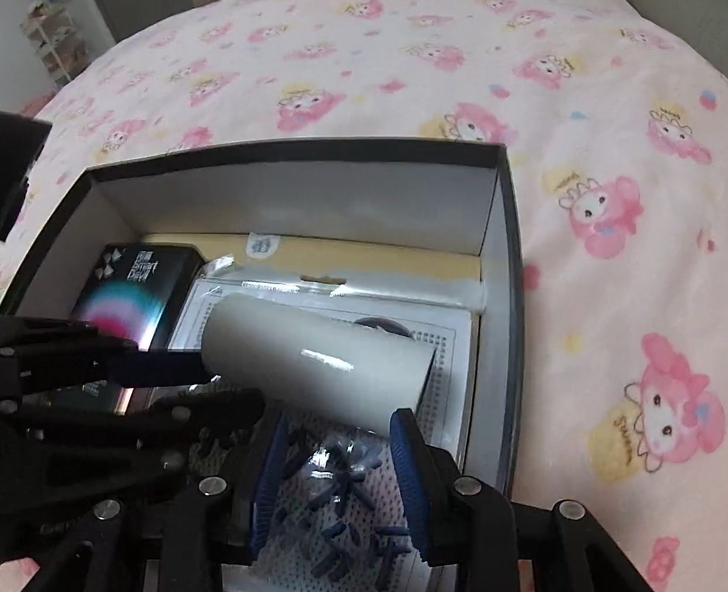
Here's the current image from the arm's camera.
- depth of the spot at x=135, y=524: 56 mm.
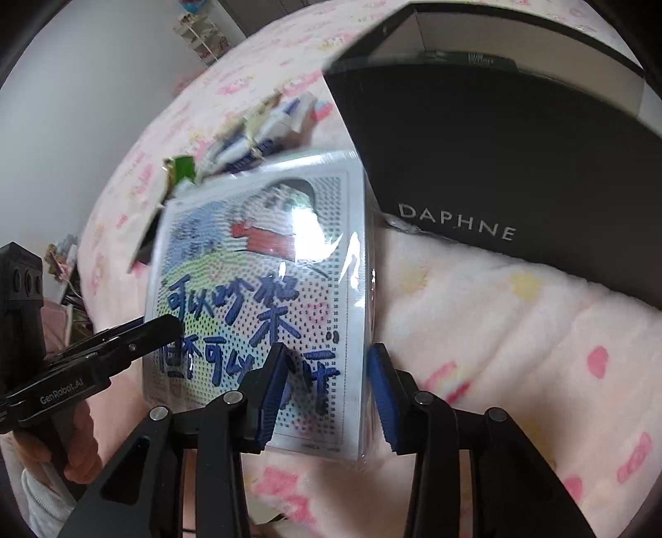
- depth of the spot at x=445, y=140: 82 mm.
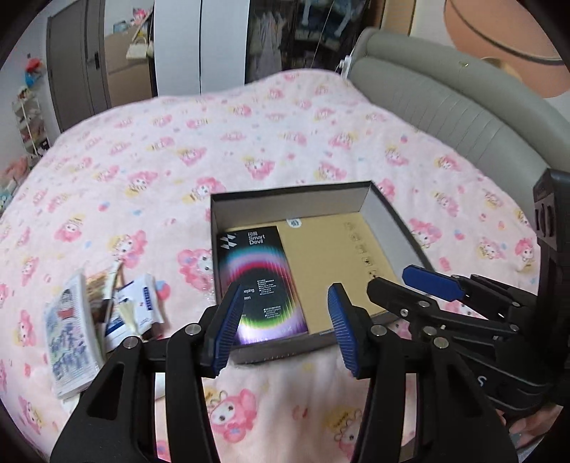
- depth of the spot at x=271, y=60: 1480 mm.
